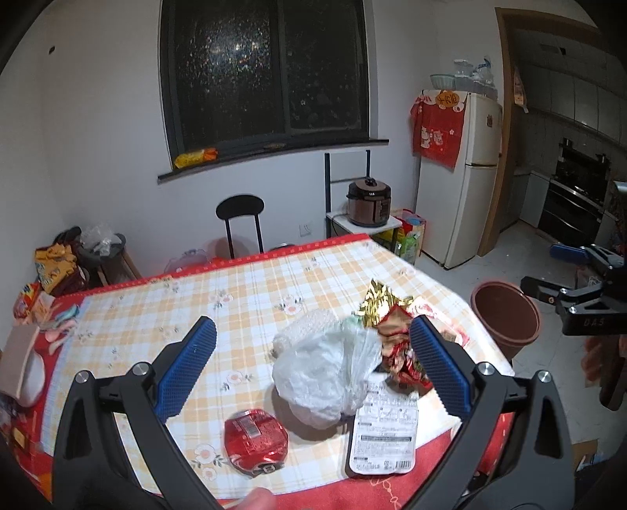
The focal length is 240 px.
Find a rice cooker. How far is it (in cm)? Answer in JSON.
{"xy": [369, 202], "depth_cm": 138.6}
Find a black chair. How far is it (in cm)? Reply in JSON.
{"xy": [240, 207], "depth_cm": 115.1}
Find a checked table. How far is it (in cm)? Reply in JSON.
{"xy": [196, 298], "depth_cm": 58.3}
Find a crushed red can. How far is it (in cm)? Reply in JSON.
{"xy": [257, 438], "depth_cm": 27.1}
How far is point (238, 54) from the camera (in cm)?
104.8
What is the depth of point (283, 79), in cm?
125.5
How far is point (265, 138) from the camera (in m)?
1.408
